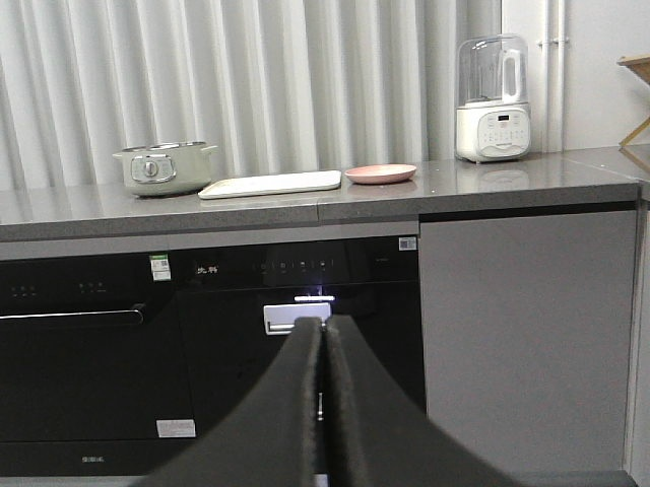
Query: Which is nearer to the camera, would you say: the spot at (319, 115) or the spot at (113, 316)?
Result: spot at (113, 316)
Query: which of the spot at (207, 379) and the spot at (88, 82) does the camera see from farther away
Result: spot at (88, 82)
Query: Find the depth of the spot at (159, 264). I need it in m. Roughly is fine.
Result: 1.2
